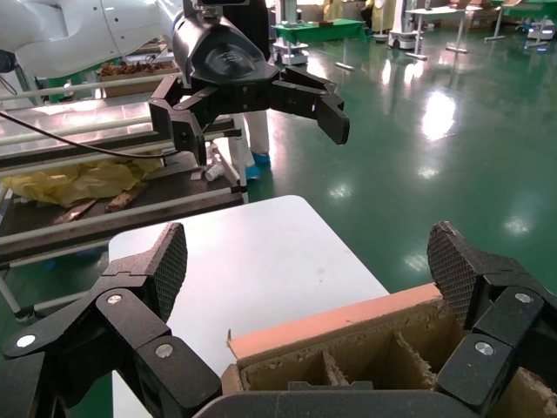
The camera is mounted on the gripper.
Prompt: From this vantage point, how far off is point 197,265, in meters?
Response: 0.95

Prompt: Estimate how far from the lens point 290,231 is. (Unit: meters)
Response: 1.06

Prompt: Camera-wise, point 361,371 or point 236,377, which is closer?
Response: point 236,377

